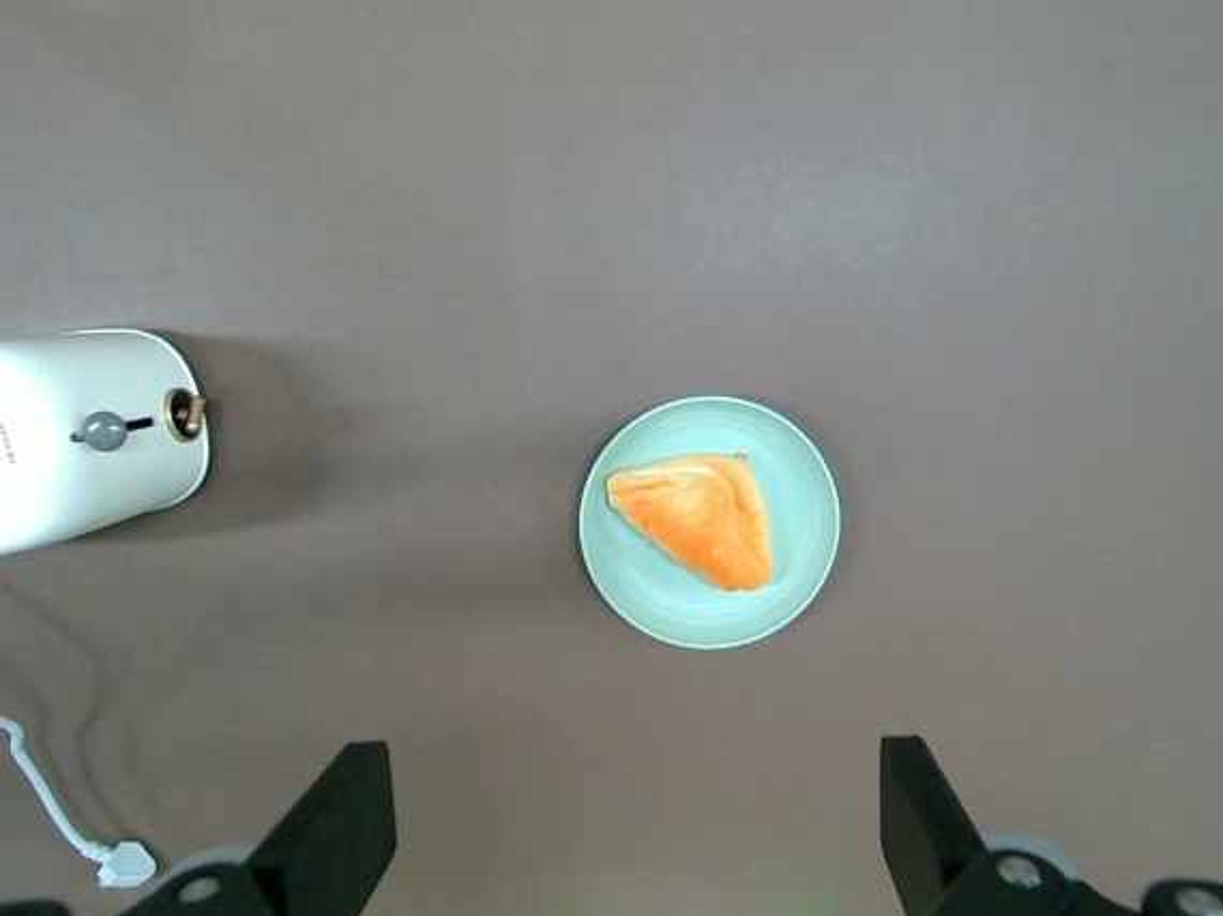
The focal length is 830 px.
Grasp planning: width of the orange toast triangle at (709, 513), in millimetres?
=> 105 mm
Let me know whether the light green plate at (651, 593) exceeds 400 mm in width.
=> No
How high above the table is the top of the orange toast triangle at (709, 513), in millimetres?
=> 38 mm
